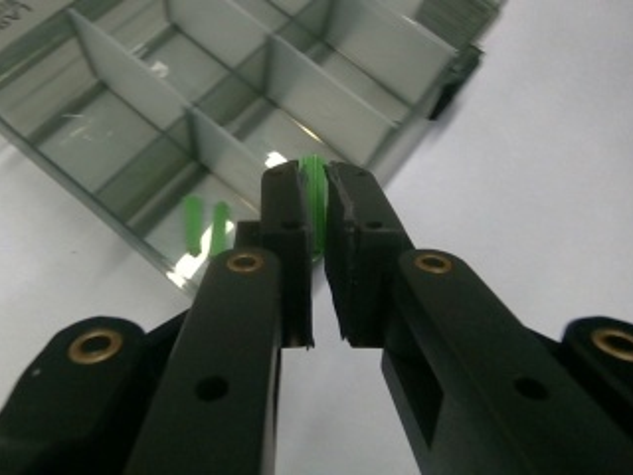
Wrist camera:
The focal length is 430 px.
(1) Is the distance from the camera to the spot at (x=537, y=139) smaller than the distance from the camera to the spot at (x=16, y=272)?
Options: Yes | No
Solution: No
(2) Depth of the spot at (x=483, y=270) from the viewer?
Options: 20.6 centimeters | 9.4 centimeters
Solution: 20.6 centimeters
(3) Determine whether the spot at (x=452, y=390) is positioned at a distance of less than 3 centimeters from the camera.
Options: Yes | No
Solution: No
(4) please estimate depth for the spot at (x=186, y=187)
Options: 18.9 centimeters | 13.5 centimeters
Solution: 18.9 centimeters
(5) Kindly provide the distance between the spot at (x=16, y=272) and the spot at (x=149, y=264).
Options: 2.3 centimeters | 7.8 centimeters | 3.5 centimeters | 5.2 centimeters
Solution: 5.2 centimeters
